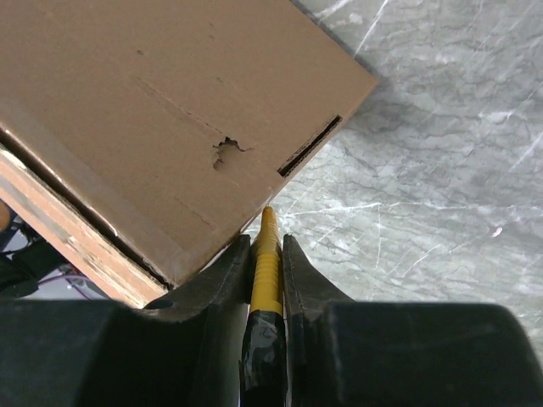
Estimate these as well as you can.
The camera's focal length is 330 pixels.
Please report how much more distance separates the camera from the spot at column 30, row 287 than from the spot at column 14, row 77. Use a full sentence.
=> The additional distance from the camera to the spot at column 30, row 287, beyond the spot at column 14, row 77, is 17.4 inches.
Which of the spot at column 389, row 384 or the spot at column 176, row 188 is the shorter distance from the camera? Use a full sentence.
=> Looking at the spot at column 389, row 384 and the spot at column 176, row 188, the camera sits closer to the spot at column 389, row 384.
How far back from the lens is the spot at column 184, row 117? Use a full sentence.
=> The spot at column 184, row 117 appears at a camera distance of 5.3 inches.
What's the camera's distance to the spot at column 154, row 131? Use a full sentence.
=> In camera coordinates, the spot at column 154, row 131 has a depth of 5.0 inches.
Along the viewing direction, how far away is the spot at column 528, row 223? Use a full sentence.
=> The spot at column 528, row 223 appears at a camera distance of 8.8 inches.
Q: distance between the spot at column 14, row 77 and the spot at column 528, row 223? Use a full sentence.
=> The spot at column 14, row 77 and the spot at column 528, row 223 are 11.3 inches apart.
